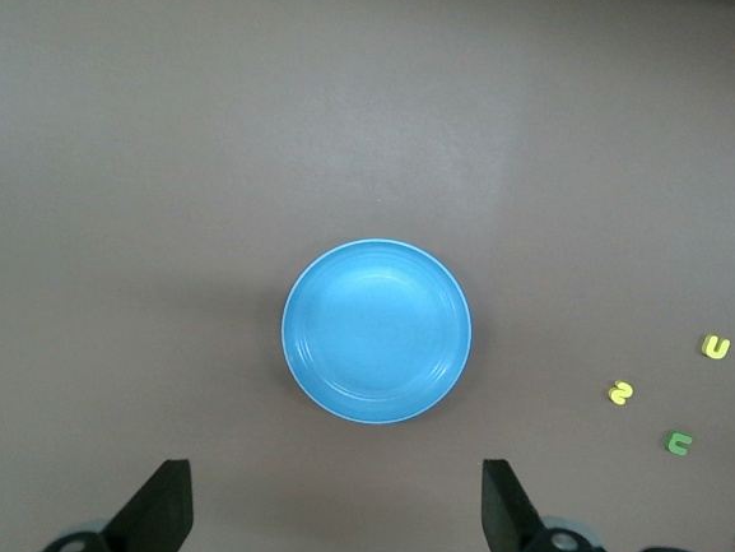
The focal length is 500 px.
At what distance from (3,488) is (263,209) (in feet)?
1.450

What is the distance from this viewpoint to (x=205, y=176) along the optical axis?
518mm

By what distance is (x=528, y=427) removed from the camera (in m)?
0.552

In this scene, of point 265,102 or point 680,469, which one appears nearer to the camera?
point 265,102

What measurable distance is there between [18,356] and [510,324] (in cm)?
54.3

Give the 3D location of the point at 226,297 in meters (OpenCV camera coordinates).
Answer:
(-0.153, 0.024, 0.534)

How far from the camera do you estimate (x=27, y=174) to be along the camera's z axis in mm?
517

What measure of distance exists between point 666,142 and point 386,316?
347mm

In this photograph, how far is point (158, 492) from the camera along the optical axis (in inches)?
4.96

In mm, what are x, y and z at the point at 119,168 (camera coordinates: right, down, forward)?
(-260, -112, 517)

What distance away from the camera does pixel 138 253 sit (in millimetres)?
528

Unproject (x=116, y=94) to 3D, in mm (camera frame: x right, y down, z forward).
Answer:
(-258, -186, 507)

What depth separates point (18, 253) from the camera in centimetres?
52.8

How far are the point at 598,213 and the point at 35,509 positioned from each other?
71.5 cm

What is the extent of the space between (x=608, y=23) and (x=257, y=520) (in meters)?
0.658

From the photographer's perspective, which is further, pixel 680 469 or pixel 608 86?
pixel 680 469

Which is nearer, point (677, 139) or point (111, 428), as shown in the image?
point (677, 139)

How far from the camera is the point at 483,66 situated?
50.5cm

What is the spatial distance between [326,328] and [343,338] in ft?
0.069

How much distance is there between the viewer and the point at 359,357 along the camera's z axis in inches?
21.15

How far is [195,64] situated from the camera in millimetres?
504
